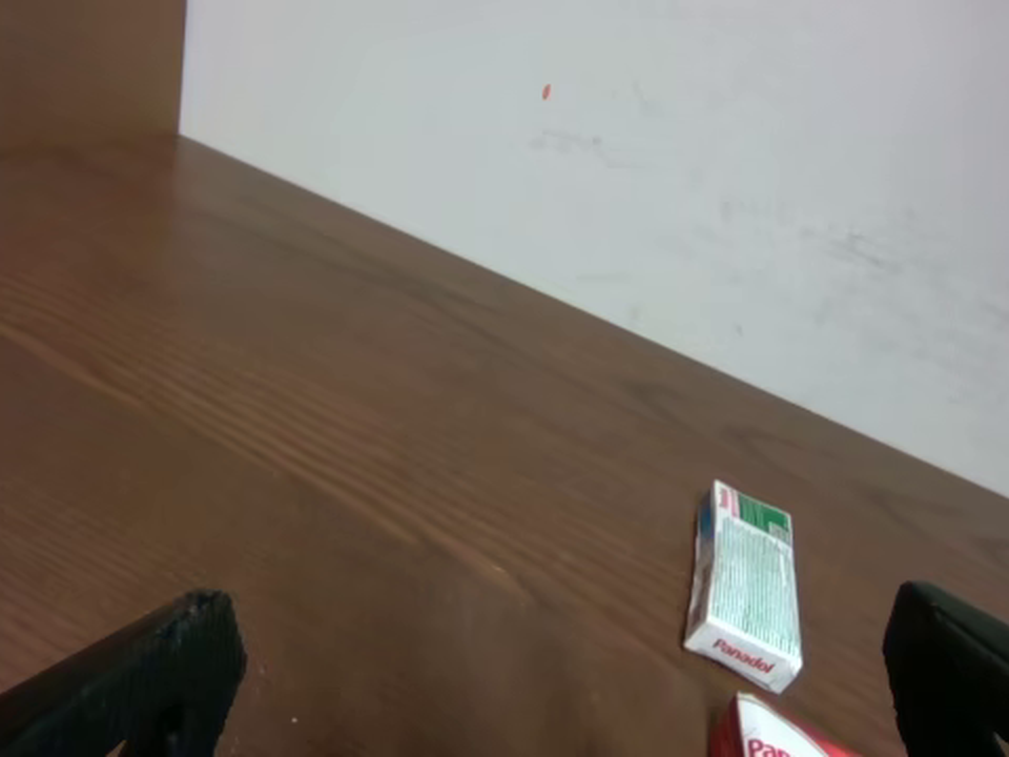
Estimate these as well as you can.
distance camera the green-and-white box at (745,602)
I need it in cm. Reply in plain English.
From where the picture was taken, the green-and-white box at (745,602) is about 32.7 cm away.
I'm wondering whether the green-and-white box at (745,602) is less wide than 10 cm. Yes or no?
yes
